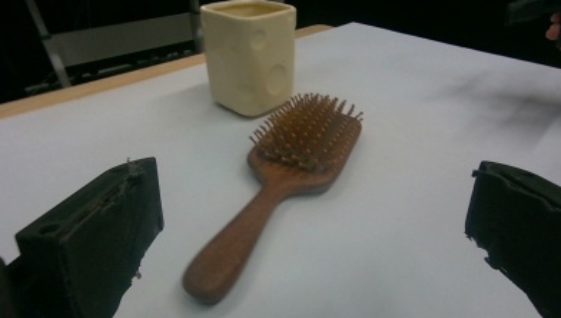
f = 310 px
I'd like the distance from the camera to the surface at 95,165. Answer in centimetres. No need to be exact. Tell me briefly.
Depth: 28 cm.

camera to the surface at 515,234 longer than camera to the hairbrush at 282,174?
No.

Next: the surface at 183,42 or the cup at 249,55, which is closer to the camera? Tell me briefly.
The cup at 249,55 is nearer the lens.

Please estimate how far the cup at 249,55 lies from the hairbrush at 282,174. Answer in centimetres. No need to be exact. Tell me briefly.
Around 13 cm, point to point.

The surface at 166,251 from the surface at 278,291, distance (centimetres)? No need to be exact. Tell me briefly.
It comes to 8 cm.

